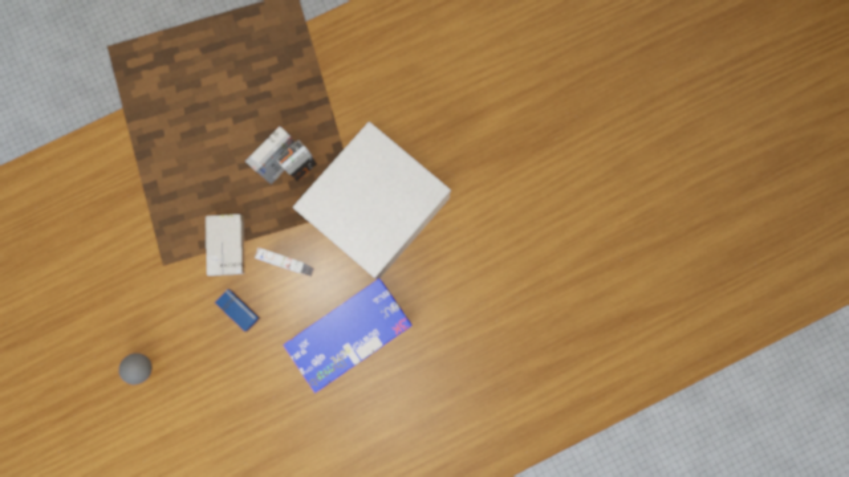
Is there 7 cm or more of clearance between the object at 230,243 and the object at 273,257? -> no
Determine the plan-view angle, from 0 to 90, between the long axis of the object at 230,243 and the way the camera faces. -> 1°
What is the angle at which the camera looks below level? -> 83°
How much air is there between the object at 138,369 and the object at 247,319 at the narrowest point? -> 12 cm
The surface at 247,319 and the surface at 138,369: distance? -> 16 cm
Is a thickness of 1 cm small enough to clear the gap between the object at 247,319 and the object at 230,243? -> yes
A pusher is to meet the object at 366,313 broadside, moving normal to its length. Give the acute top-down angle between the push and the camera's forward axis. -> 35°
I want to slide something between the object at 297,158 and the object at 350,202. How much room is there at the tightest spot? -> 3 cm
